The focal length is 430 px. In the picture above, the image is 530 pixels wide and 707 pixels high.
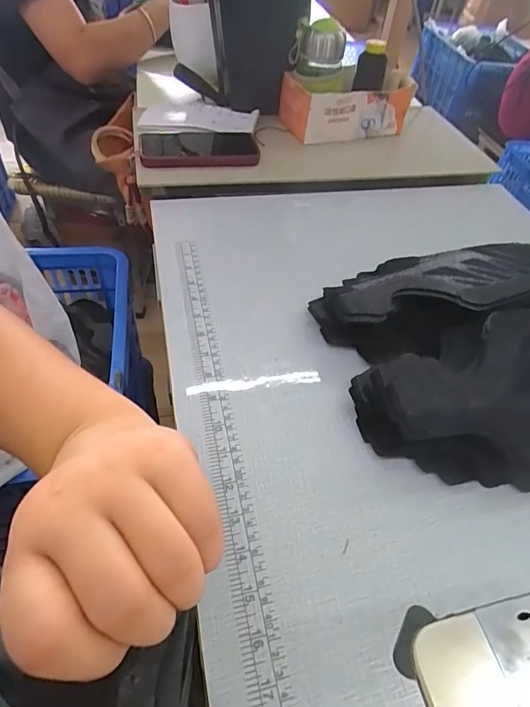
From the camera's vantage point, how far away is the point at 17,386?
232 millimetres

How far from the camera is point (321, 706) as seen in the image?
0.824ft

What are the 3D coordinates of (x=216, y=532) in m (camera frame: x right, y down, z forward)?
(-0.018, 0.068, 0.161)

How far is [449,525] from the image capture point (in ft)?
1.061

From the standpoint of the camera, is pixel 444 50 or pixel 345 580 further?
pixel 444 50

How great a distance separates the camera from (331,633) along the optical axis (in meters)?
0.274

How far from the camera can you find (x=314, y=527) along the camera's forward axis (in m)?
0.316

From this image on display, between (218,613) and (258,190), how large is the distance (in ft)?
1.645

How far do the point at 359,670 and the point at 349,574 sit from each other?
54 mm

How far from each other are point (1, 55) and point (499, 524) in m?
1.040

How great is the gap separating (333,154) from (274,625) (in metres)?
0.602

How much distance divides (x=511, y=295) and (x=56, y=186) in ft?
3.141

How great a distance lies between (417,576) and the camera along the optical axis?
0.300 meters

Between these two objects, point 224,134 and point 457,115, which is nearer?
point 224,134

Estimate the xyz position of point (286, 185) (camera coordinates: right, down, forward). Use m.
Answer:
(0.030, -0.234, 0.593)

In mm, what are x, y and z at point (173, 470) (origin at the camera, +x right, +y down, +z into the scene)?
(-35, 45, 164)

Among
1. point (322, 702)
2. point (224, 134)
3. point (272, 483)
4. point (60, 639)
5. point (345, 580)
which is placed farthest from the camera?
point (224, 134)

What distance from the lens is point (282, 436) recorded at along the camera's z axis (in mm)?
360

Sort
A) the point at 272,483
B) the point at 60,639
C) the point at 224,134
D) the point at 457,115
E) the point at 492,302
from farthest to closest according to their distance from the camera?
1. the point at 457,115
2. the point at 224,134
3. the point at 492,302
4. the point at 272,483
5. the point at 60,639

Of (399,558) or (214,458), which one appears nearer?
(399,558)

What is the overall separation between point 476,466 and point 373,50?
60.1 cm

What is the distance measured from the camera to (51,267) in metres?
0.696

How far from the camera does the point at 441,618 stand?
0.285 metres
